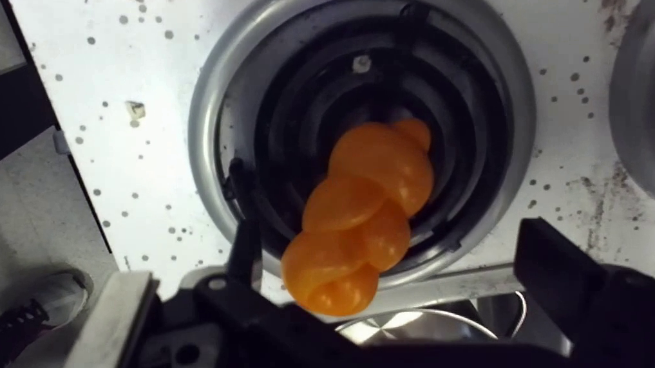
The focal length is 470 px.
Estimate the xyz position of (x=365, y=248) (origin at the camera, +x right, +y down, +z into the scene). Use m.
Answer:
(0.013, 0.022, 0.165)

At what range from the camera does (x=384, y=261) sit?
0.169 meters

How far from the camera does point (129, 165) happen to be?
192 mm

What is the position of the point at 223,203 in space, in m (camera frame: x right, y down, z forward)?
(-0.042, 0.008, 0.190)

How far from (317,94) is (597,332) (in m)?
0.116

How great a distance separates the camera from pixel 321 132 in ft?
0.586

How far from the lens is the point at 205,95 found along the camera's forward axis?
17.5 centimetres

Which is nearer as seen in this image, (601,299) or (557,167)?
(601,299)

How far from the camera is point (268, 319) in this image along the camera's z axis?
0.091 metres

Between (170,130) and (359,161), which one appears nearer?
(359,161)

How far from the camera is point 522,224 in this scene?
6.35 inches

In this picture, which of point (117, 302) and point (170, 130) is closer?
point (117, 302)

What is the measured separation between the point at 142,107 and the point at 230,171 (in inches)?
1.70

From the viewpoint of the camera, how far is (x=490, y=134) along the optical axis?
0.591 ft

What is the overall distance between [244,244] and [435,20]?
0.103m

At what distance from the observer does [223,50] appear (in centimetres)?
17.0

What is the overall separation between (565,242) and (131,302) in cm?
11.8

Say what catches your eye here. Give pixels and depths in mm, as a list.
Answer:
- burner (317, 80): 171 mm
